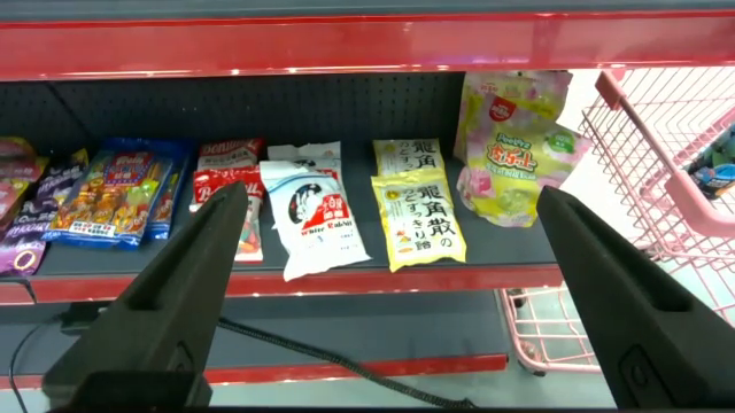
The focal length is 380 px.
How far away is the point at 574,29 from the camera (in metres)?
0.261

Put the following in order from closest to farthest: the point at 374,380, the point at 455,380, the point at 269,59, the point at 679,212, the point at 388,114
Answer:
the point at 269,59 < the point at 679,212 < the point at 388,114 < the point at 374,380 < the point at 455,380

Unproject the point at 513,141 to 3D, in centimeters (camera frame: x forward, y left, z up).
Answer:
(53.4, -20.8, 10.1)

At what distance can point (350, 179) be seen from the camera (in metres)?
0.675

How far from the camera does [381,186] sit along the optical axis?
0.646 m

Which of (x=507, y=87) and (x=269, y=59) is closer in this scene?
(x=269, y=59)

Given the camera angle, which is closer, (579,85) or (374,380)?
(579,85)

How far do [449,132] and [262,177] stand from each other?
0.355 m

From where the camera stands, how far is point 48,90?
62.9 centimetres

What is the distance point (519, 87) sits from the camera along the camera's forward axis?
0.588 metres

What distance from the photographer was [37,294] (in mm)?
580

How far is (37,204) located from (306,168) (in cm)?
46.7

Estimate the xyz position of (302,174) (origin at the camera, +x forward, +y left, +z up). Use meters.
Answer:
(0.592, 0.098, 0.060)

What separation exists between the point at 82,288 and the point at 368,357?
547 millimetres

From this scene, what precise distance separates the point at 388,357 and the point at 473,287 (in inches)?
13.40

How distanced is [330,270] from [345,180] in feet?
0.601

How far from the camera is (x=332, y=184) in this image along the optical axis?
0.592 metres

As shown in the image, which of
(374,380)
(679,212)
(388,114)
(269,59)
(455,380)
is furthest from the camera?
(455,380)

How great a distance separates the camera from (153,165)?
656 millimetres

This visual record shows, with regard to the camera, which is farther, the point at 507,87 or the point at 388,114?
the point at 388,114

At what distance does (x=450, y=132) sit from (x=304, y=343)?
21.81 inches

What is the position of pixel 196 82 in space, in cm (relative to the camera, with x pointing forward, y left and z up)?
(61.9, 27.6, 21.5)

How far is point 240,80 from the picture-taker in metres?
0.621
